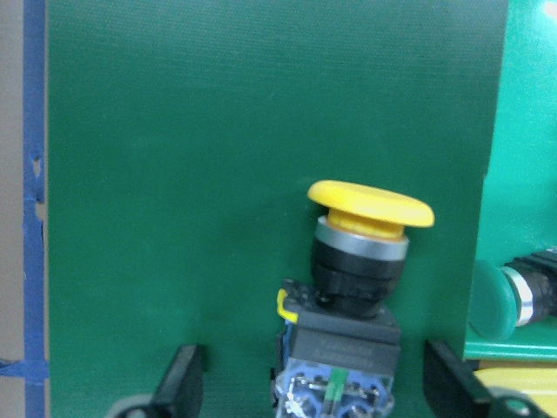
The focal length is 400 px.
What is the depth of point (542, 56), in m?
0.209
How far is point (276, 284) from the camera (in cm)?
14.2
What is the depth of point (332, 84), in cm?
13.5
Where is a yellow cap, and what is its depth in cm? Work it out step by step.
Pixel: (368, 211)
Opposite edges: (312, 199), (433, 224)
Size in pixels = sqrt((433 - 312)^2 + (224 - 199)^2) = 124 px
Real size: about 3.9 cm
Depth = focal length * real size / size in pixels = 400 * 3.9 / 124 = 12.6 cm
